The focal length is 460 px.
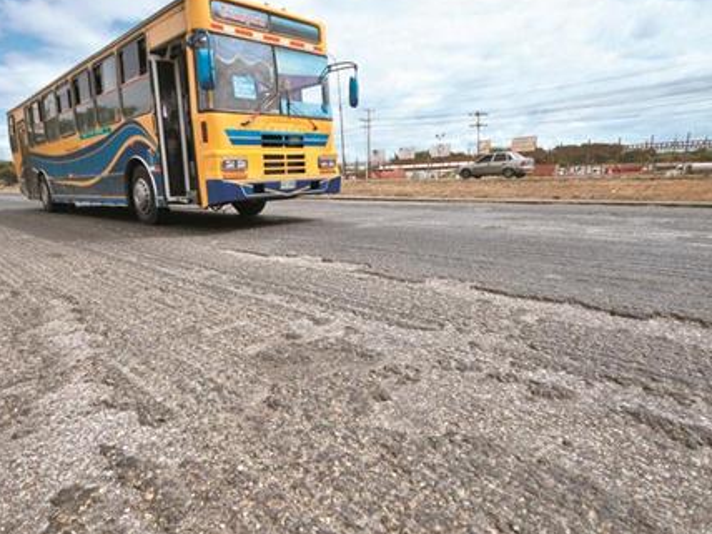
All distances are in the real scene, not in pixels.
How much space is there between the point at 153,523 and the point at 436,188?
19911mm

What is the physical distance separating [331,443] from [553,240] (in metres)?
4.36

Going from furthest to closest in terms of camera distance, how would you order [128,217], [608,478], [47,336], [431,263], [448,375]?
[128,217]
[431,263]
[47,336]
[448,375]
[608,478]

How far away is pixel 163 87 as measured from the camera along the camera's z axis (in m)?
6.91

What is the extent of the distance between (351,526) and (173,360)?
1.21 meters

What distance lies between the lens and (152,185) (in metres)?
7.37

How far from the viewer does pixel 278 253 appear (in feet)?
15.0

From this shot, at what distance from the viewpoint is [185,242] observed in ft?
18.2

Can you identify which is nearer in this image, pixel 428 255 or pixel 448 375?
pixel 448 375

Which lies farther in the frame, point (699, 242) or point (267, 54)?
point (267, 54)

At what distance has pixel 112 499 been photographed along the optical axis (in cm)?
108

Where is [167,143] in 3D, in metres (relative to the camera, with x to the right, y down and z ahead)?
(-3.00, -1.95, 7.05)

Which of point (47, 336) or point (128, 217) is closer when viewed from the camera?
point (47, 336)

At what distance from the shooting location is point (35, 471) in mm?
1189

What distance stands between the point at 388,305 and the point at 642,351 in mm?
1207

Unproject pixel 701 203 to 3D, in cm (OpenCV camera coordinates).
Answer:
(664, -121, 976)

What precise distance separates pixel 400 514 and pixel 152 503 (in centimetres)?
60

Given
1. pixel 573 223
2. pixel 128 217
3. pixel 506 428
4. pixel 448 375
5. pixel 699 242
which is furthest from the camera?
pixel 128 217

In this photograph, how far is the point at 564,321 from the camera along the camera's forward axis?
2.40 meters

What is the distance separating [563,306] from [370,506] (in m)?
1.96

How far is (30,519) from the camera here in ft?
3.35

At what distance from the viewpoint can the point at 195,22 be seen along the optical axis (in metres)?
6.10

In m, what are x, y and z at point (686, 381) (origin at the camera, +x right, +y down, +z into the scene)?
(1.15, 0.41, 1.74)
